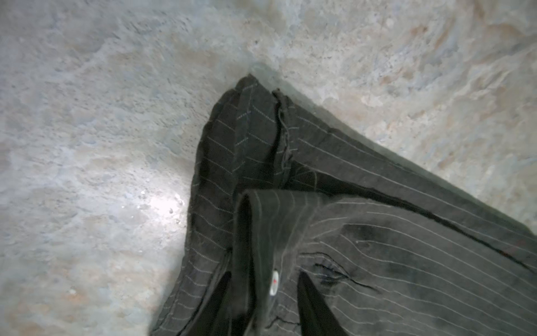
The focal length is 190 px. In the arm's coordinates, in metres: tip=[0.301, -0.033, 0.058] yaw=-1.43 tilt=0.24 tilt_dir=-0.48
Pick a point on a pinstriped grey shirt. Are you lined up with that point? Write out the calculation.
Pinstriped grey shirt: pixel (414, 263)
Going straight down, the gripper lands at: (253, 224)
Offset right in the image ~ 0.140 m
Offset up in the image ~ -0.041 m
Image right, in the arm's axes = (cos(yaw), sin(yaw)) = (cos(-1.43), sin(-1.43)) = (0.140, -0.990)
Image up, in the arm's axes = (-sin(yaw), cos(yaw)) = (0.990, 0.140)
Move = offset right * image right + offset up * image up = 0.140 * (0.140, -0.990) + (-0.041) * (0.990, 0.140) = (-0.021, -0.144) m
Target = tip + move = (0.301, -0.033) + (-0.021, -0.144) = (0.280, -0.177) m
Distance to move = sqrt((-0.021)**2 + (-0.144)**2) = 0.146 m
Lined up (within 0.02 m)? 0.146 >= 0.02, so no
